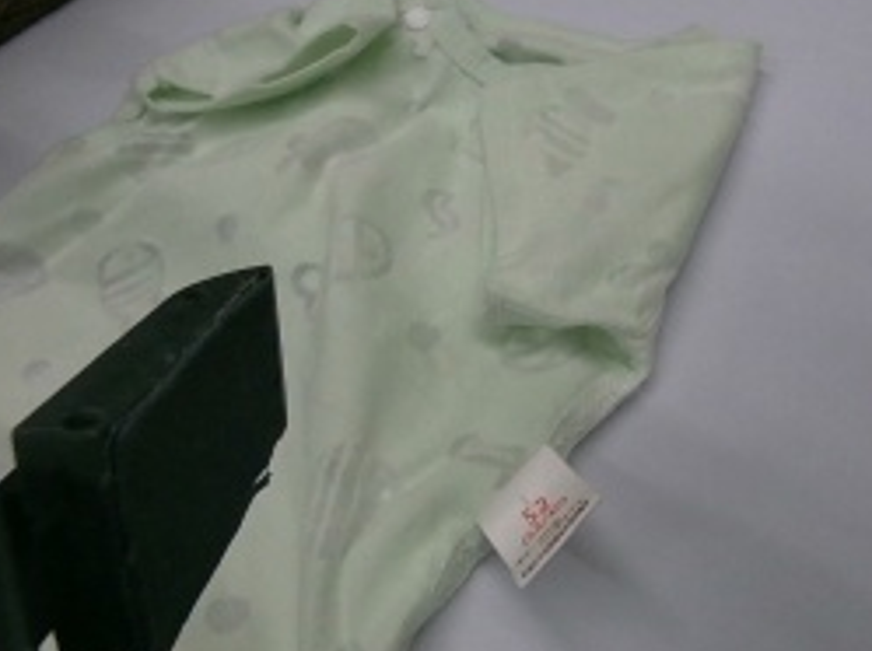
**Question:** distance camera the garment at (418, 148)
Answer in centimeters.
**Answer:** 23.5 cm.

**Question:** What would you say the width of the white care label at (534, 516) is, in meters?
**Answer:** 0.021 m.

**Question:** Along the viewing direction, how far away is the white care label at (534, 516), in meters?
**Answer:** 0.148 m.

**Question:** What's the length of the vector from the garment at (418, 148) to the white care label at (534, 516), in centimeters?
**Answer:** 12.5 cm.

